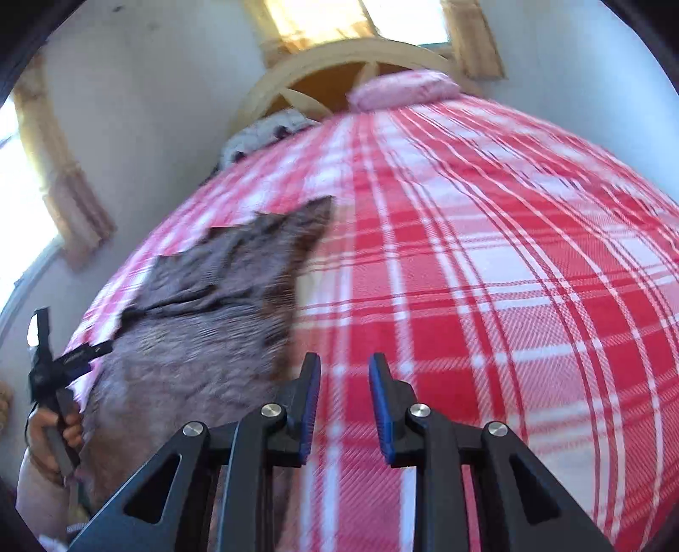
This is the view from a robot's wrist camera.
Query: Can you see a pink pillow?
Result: yes
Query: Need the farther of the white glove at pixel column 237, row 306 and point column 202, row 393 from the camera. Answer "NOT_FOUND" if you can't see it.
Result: NOT_FOUND
